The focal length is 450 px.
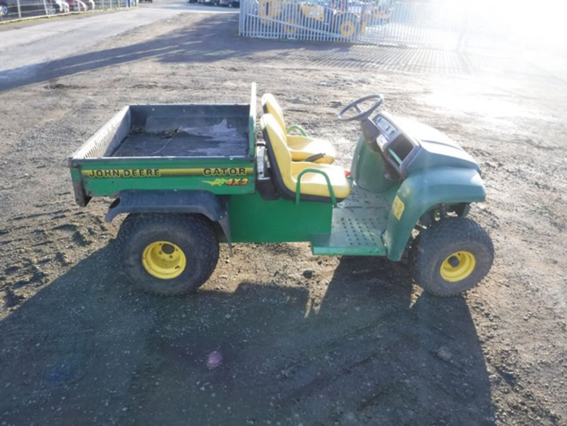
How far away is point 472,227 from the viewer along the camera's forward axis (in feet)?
11.0

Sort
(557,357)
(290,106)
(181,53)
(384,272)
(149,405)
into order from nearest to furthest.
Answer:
(149,405)
(557,357)
(384,272)
(290,106)
(181,53)

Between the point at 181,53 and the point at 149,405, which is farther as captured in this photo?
the point at 181,53

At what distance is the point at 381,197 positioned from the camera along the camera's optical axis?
4.24m

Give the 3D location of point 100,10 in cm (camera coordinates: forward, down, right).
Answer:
(2852, -1275, -1150)

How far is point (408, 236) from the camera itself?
3.32 meters

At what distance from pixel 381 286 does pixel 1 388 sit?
2696 mm

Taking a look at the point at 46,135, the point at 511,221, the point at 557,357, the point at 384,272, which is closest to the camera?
the point at 557,357

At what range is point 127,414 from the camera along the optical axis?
101 inches

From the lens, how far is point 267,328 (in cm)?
322

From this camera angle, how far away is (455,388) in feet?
9.22

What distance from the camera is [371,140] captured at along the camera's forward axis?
3.92m

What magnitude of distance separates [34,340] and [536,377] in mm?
3324

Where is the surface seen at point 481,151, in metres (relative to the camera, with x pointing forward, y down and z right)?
(6.93, -0.94, 3.03)

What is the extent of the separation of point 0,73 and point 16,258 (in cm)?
845

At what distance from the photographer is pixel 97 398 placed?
105 inches

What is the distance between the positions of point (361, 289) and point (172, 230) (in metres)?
1.55

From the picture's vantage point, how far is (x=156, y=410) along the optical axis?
2594mm

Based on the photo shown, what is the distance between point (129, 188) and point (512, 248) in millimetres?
3567

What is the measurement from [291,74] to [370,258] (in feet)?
27.4

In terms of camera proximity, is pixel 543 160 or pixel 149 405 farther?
pixel 543 160

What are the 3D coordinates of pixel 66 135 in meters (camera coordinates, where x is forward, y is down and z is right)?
(6.81, -1.17, -3.27)

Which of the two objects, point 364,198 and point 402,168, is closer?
point 402,168
